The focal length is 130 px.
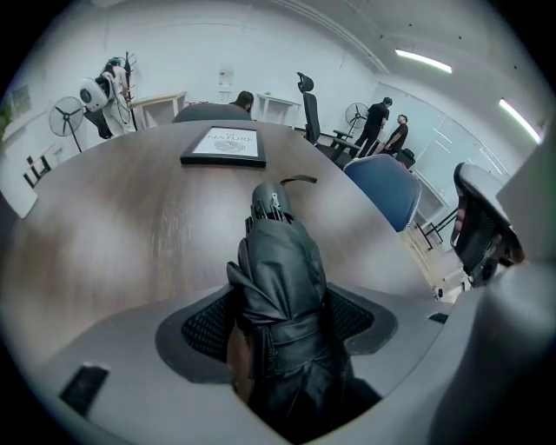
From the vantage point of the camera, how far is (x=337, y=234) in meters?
0.175

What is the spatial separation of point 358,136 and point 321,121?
135.4cm

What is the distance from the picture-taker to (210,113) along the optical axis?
0.485 metres

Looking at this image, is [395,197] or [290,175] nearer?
[290,175]

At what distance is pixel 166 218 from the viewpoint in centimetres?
12.3

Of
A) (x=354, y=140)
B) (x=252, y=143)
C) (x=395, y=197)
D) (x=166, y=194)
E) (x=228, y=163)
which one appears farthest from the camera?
(x=354, y=140)

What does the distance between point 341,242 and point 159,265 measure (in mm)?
210

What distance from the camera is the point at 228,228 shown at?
138 millimetres

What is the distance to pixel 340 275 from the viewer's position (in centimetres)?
14.1

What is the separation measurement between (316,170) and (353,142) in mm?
4604

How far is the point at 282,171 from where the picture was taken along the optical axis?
0.766ft

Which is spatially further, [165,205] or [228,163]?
[228,163]

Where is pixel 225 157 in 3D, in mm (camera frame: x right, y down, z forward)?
(-90, -107, 199)

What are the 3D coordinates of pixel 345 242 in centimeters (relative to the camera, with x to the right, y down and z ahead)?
(9.2, 2.9, 17.0)

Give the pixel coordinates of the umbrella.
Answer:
(283, 278)

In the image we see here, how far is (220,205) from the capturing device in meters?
0.153

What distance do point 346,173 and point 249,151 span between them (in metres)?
0.620

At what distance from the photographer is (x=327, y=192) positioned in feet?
0.756
